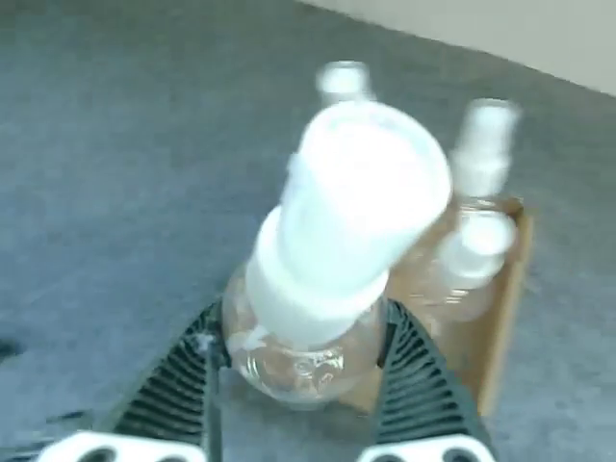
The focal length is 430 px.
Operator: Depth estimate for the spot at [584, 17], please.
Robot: roughly 13.6 inches
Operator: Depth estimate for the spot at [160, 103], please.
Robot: roughly 15.1 inches
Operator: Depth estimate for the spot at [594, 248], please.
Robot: roughly 12.4 inches
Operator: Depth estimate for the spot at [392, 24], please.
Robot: roughly 16.6 inches
